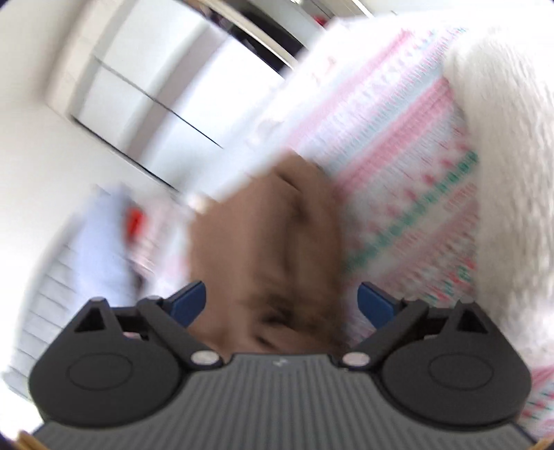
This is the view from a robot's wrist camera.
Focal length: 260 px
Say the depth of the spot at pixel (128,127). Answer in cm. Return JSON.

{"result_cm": 212.0}

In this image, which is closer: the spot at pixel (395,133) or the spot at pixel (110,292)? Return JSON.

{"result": "spot at pixel (395,133)"}

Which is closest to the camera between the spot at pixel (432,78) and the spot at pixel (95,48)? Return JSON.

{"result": "spot at pixel (432,78)"}

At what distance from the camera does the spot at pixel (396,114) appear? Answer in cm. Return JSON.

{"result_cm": 33.3}

